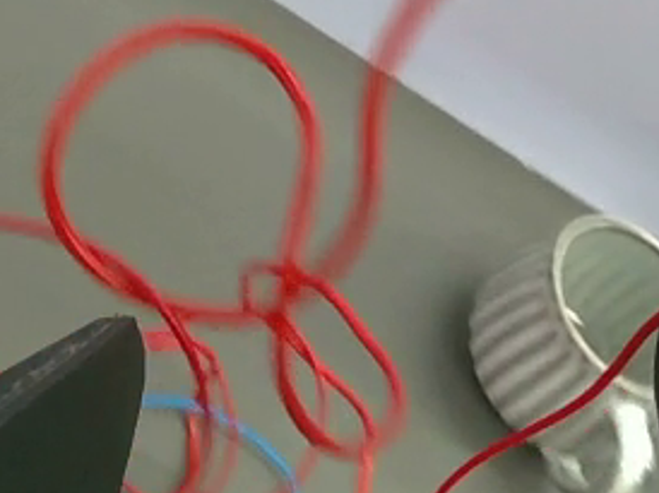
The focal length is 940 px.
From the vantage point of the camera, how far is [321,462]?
1.258ft

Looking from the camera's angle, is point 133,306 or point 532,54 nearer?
point 133,306

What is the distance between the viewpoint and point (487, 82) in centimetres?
53.7

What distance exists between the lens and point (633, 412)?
14.67 inches

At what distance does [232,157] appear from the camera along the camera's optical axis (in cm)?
44.6

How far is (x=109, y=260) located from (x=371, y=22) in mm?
225

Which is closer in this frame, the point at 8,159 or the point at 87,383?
the point at 87,383

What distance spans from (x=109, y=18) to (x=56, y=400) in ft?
1.225

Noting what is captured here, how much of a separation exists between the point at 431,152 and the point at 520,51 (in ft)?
0.289

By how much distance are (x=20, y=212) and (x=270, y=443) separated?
0.136m

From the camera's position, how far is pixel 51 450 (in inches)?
4.53

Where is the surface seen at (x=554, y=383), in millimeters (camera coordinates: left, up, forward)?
(-94, -57, 387)

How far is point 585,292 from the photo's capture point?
0.428 m

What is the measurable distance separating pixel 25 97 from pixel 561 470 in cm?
28.4

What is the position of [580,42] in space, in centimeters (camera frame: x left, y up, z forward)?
(-14.3, 11.6, 52.3)

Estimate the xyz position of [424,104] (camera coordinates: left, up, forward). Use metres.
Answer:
(-0.054, 0.080, 0.526)

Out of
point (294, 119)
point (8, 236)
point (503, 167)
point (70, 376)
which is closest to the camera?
point (70, 376)

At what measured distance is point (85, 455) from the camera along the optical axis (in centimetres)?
12.7

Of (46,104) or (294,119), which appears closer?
(46,104)

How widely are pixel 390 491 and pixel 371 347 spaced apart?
0.063 meters

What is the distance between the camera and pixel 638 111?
544 millimetres

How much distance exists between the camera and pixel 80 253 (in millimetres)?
373

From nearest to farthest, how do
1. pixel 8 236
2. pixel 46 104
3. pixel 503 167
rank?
pixel 8 236 < pixel 46 104 < pixel 503 167
